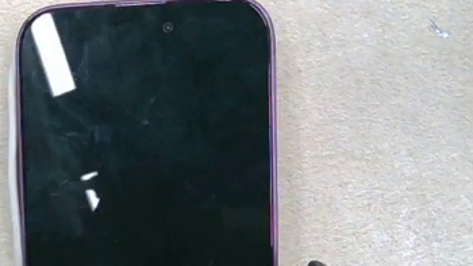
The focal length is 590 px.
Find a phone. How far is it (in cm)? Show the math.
Location: (142, 89)
Edges: (21, 265), (276, 259)
Size in pixels = sqrt((276 - 21)^2 + (265 - 259)^2) = 255 px
Physical size ≈ 7.1 cm
Depth = focal length * physical size / size in pixels = 590 * 7.1 / 255 = 16.4 cm
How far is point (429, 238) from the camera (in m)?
0.178
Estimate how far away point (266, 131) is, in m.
0.157
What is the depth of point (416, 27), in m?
0.178
